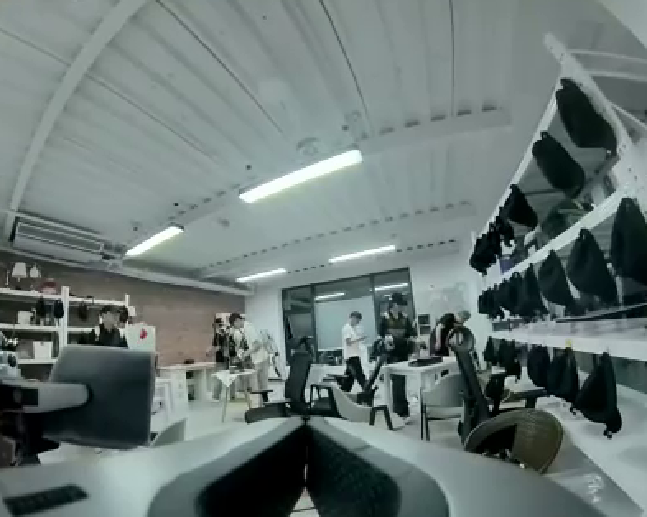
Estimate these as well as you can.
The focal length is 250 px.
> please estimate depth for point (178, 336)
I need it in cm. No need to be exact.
Estimated at 423 centimeters.
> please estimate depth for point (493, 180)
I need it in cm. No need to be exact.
Estimated at 306 centimeters.
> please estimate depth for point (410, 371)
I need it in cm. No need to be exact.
Estimated at 218 centimeters.
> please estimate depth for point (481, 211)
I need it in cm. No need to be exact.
Estimated at 379 centimeters.
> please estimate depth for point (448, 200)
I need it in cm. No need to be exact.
Estimated at 360 centimeters.
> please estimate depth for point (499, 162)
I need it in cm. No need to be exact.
Estimated at 265 centimeters.
